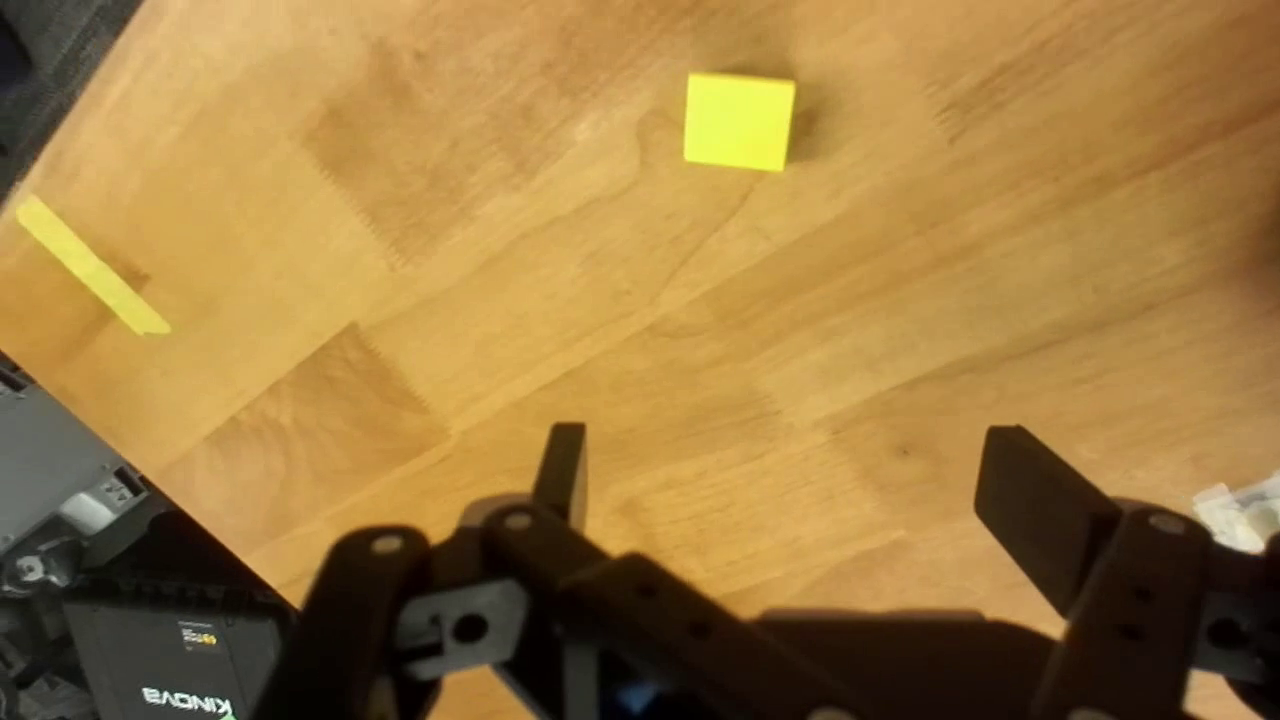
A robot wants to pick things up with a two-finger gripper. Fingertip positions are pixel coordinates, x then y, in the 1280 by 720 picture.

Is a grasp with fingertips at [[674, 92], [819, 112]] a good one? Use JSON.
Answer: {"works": true}

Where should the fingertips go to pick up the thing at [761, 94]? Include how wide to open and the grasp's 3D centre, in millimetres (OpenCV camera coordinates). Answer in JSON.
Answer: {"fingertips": [[667, 102], [826, 112]], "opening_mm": 56, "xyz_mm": [36, -90, 256]}

